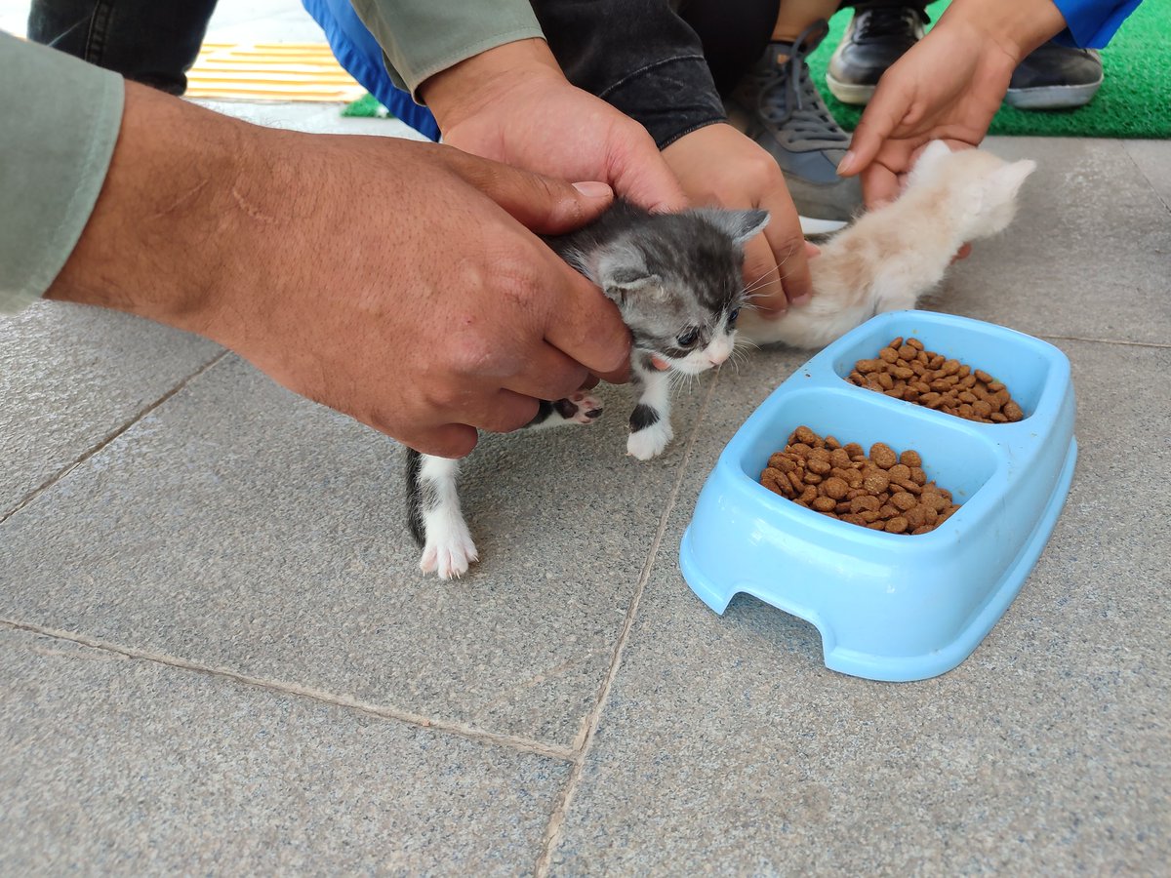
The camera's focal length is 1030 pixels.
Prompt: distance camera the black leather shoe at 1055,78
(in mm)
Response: 1032 mm

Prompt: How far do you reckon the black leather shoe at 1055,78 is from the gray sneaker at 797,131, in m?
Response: 0.353 m

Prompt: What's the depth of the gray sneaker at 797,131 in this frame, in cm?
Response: 86.5 cm

